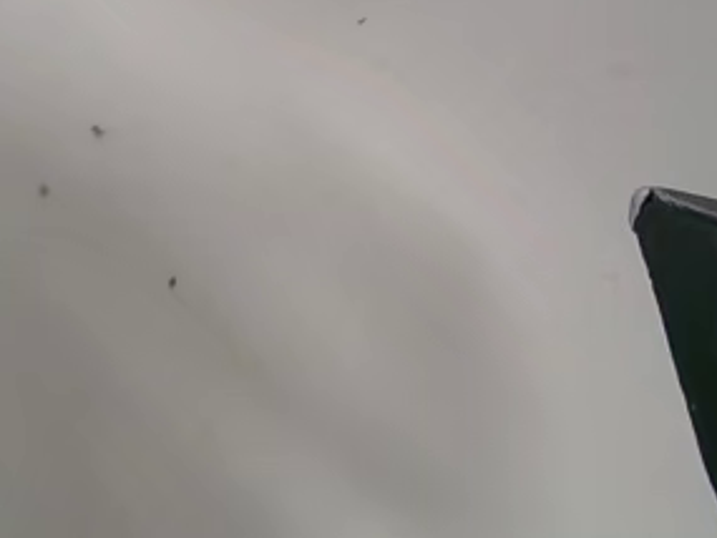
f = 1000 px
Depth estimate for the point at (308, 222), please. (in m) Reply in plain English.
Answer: The distance from the camera to the point at (308, 222) is 0.155 meters.
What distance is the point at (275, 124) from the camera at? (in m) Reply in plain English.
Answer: The estimated depth of the point at (275, 124) from the camera is 0.159 meters.
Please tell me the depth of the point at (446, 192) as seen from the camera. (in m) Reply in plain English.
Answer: The point at (446, 192) has a depth from the camera of 0.159 meters.
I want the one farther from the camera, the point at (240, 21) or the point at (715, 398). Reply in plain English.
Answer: Between the point at (240, 21) and the point at (715, 398), the greater distance from the camera belongs to the point at (240, 21).
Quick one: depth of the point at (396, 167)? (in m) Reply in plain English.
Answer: In camera coordinates, the point at (396, 167) has a depth of 0.159 meters.
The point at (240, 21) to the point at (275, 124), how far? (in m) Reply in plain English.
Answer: The real-world distance between the point at (240, 21) and the point at (275, 124) is approximately 0.019 meters.
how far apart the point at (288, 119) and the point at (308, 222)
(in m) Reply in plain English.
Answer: The real-world distance between the point at (288, 119) and the point at (308, 222) is approximately 0.018 meters.
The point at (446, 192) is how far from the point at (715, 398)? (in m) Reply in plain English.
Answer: A straight line from the point at (715, 398) to the point at (446, 192) would be 0.072 meters long.
